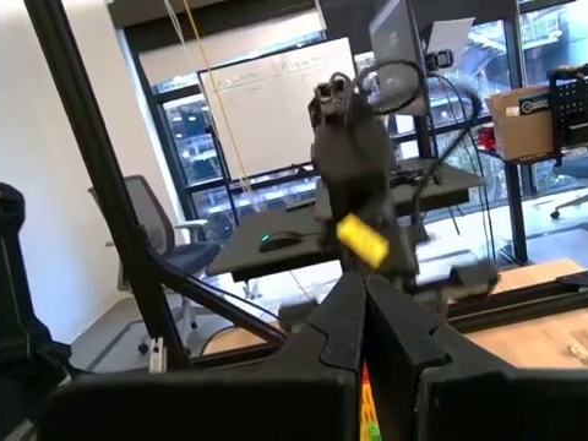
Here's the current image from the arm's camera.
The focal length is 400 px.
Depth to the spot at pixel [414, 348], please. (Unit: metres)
0.06
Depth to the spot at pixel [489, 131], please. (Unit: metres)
2.41
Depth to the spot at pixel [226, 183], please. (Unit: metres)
3.39
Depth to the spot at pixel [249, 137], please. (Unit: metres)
3.17
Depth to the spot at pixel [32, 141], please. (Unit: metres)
3.00
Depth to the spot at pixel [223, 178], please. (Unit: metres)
3.49
